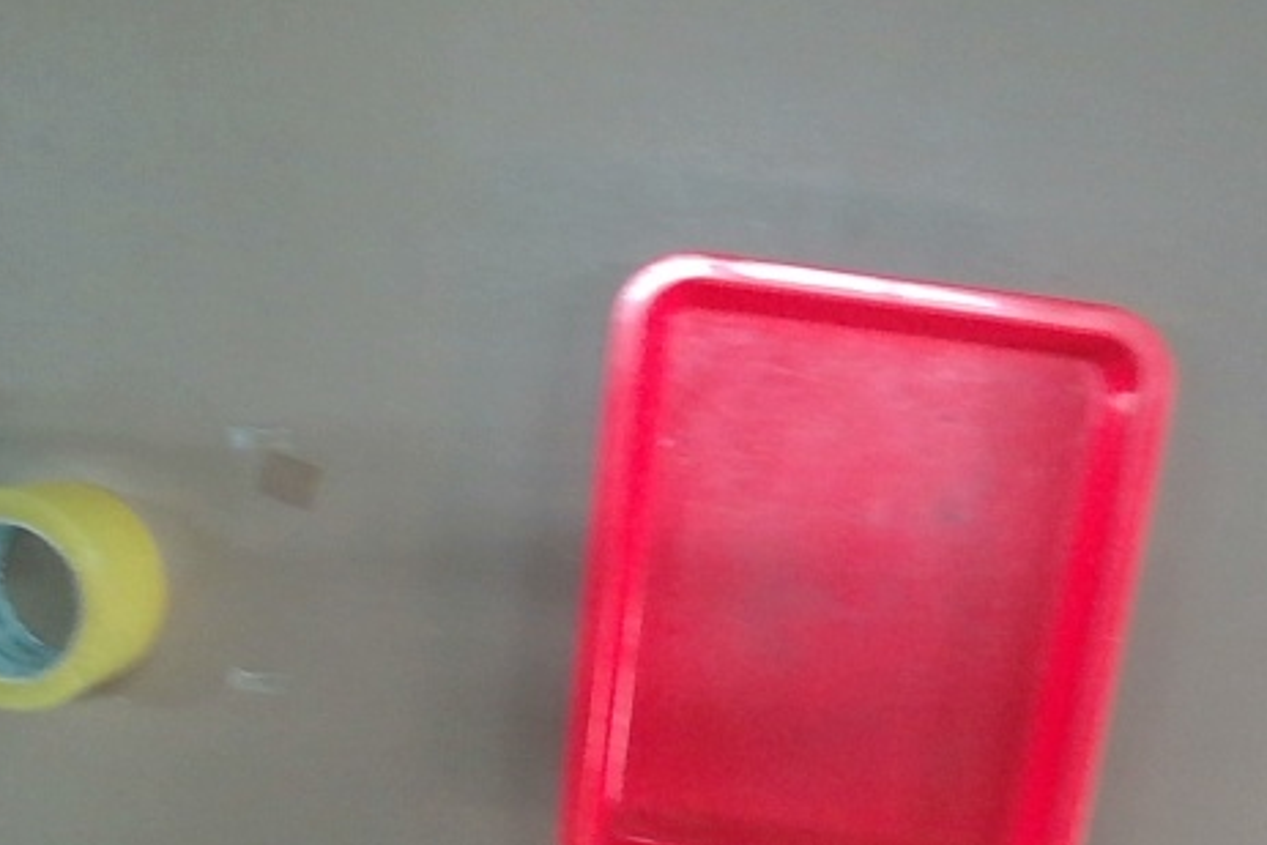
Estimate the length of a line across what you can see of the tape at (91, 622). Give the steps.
Physical size ≈ 11.4 cm
Edges: (32, 482), (32, 709)
Apparent size = 709 - 482 = 227 px
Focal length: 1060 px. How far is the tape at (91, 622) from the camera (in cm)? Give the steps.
Distance = focal length * physical size / apparent size = 1060 * 11.4 / 227 = 53.2 cm
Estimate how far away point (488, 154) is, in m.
0.516
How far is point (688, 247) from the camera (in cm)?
52.0
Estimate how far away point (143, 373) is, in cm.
54.3
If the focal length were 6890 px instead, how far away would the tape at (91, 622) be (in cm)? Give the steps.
Distance = focal length * physical size / apparent size = 6890 * 11.4 / 227 = 346.0 cm
